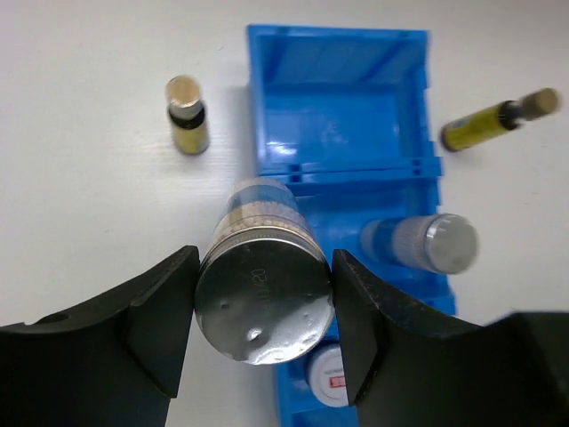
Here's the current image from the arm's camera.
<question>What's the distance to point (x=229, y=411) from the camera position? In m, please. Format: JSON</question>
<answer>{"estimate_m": 0.433}</answer>
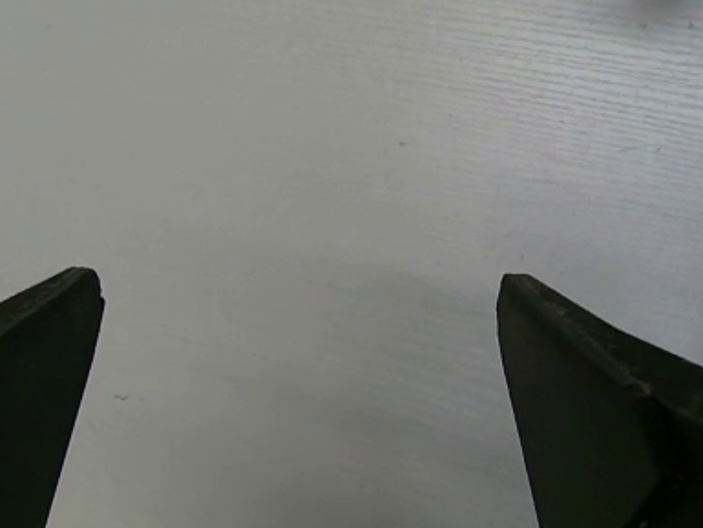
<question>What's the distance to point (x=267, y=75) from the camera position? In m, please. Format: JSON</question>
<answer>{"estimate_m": 0.353}</answer>
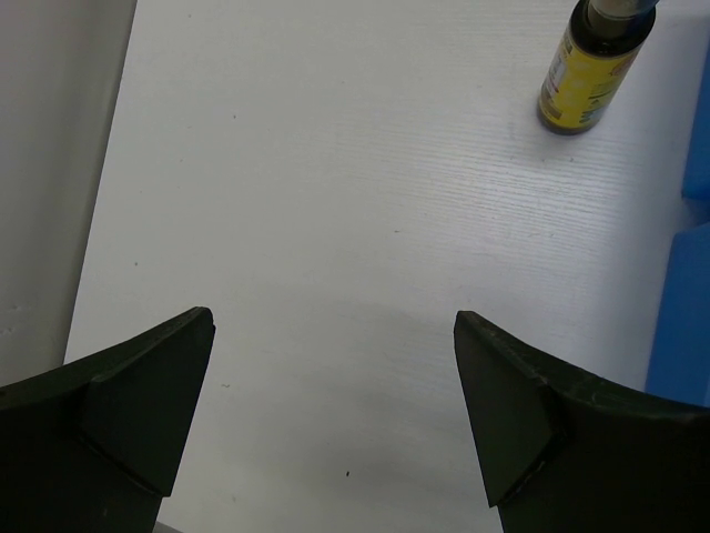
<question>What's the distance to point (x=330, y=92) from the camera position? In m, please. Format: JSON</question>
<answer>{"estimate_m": 0.362}</answer>
